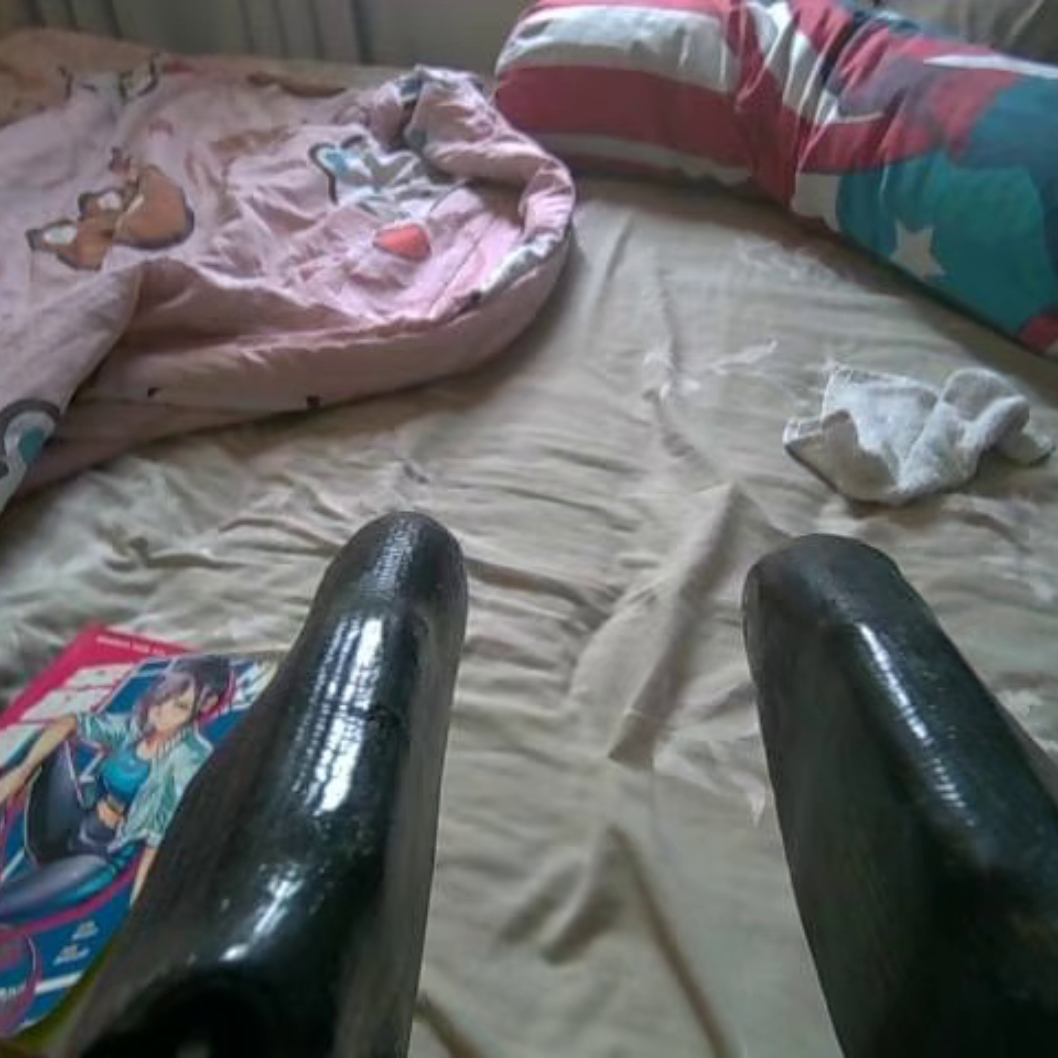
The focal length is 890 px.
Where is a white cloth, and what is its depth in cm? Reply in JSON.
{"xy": [891, 439], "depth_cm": 67.4}
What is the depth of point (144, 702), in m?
0.502
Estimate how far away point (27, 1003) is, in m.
0.368
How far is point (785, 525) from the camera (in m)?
0.628
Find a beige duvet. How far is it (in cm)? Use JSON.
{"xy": [611, 474], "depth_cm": 67.2}
